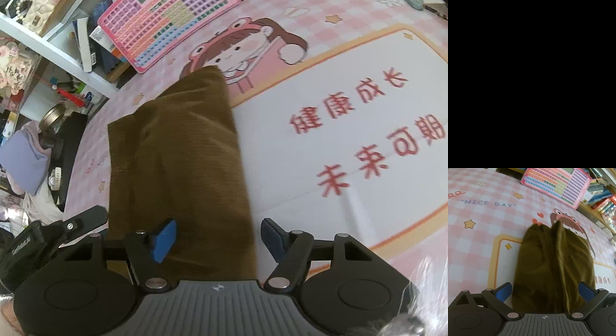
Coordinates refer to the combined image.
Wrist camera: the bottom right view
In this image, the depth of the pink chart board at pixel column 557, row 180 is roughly 41.7cm.
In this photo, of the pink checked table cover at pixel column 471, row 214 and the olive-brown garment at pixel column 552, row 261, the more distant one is the pink checked table cover.
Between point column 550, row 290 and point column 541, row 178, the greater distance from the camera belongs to point column 541, row 178.
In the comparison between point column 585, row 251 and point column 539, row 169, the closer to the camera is point column 585, row 251.
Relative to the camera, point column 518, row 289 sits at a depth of 16.0cm.
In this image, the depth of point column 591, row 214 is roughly 59.2cm.
